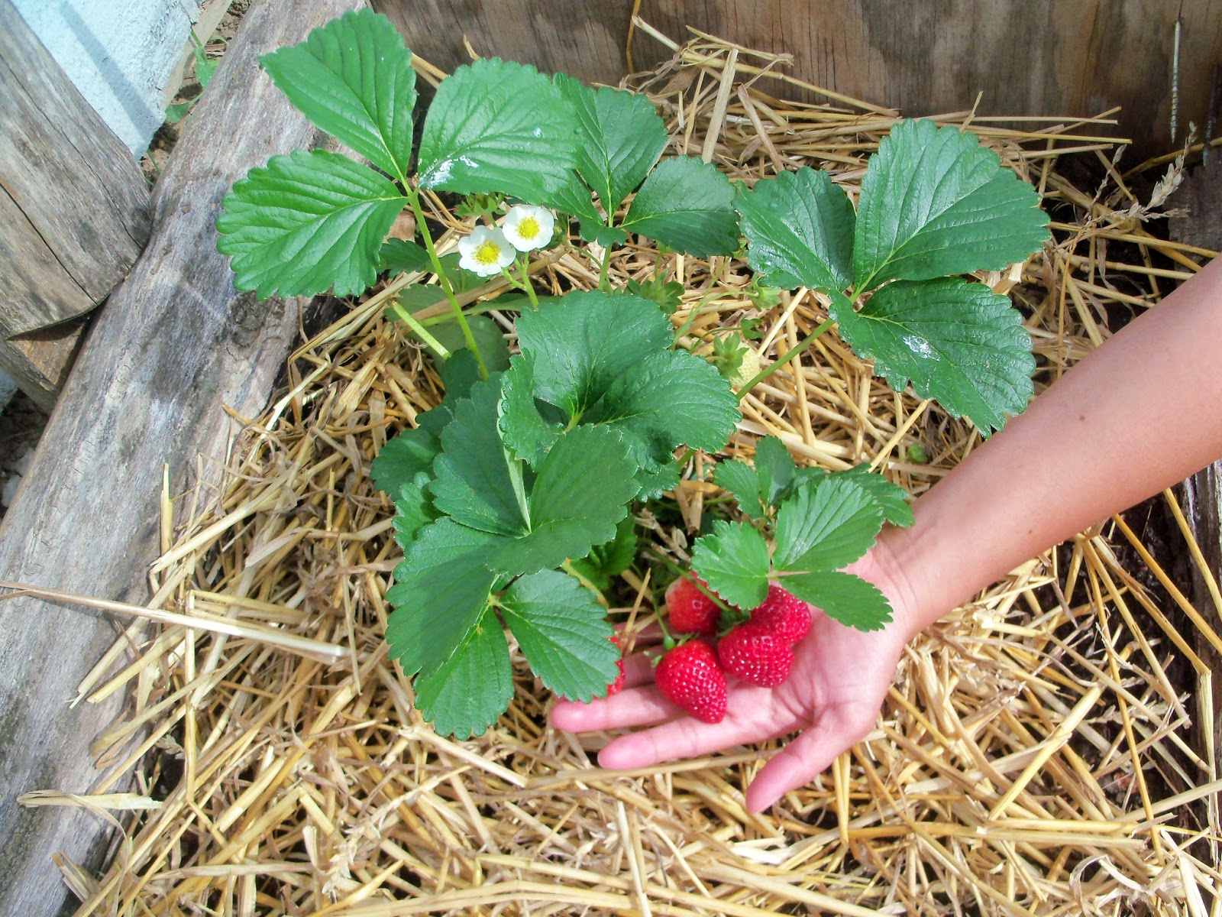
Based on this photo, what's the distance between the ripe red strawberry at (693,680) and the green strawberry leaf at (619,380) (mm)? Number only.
152
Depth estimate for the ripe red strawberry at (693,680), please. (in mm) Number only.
581
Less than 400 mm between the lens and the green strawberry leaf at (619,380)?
no
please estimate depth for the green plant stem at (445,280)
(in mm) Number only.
545
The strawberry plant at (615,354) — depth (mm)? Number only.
546
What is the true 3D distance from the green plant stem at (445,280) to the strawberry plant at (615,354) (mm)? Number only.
83
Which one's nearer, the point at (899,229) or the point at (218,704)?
point at (899,229)
